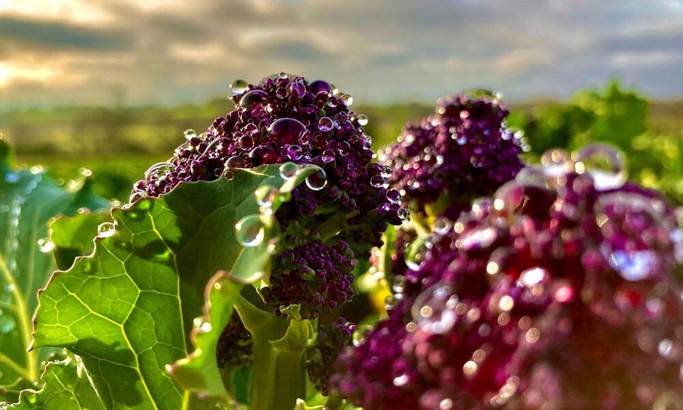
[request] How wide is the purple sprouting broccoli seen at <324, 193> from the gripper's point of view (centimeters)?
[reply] 5.5 cm
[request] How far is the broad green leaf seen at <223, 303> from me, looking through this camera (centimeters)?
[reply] 18.4 cm
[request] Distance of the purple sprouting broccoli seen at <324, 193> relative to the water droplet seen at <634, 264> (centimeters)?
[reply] 7.5 cm
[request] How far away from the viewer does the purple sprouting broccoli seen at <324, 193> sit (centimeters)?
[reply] 21.2 cm
